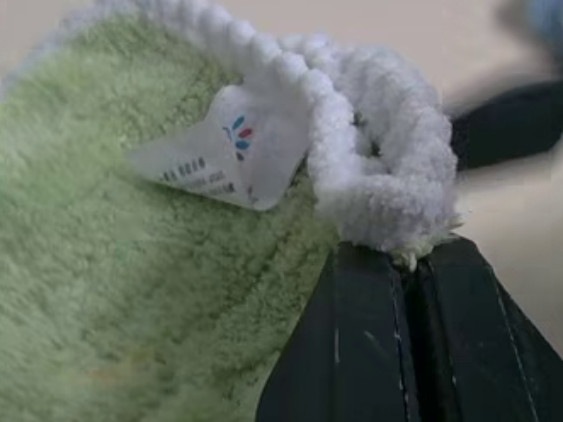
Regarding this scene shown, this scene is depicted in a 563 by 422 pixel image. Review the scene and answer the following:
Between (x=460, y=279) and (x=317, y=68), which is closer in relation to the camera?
(x=460, y=279)

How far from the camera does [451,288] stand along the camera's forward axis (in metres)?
0.07

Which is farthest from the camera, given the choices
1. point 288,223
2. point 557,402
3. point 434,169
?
point 288,223

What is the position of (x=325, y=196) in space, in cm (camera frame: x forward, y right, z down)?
(8.6, 0.6, -0.2)

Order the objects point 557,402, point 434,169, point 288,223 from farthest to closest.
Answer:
point 288,223 → point 434,169 → point 557,402

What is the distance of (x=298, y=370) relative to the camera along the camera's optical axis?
6.7 centimetres

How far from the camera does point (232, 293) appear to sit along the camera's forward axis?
117 mm

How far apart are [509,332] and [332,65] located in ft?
0.19

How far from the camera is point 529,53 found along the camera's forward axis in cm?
34.9

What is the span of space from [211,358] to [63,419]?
0.02 metres

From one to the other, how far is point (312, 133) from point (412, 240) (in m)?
0.03

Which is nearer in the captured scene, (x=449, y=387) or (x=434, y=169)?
(x=449, y=387)

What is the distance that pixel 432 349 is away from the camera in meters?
0.07

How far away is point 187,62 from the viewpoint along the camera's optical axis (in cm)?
13.8

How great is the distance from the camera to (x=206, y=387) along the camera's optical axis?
10.5 centimetres

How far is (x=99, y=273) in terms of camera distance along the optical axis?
0.406ft

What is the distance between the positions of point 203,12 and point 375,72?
1.90 inches

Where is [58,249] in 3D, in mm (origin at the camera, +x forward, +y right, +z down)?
(127, -41, 7)

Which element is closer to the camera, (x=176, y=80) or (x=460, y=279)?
(x=460, y=279)

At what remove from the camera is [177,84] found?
0.14 meters

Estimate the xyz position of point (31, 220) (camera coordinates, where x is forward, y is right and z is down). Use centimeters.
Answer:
(13.1, -4.7, 0.2)

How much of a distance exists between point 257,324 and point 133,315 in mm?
23
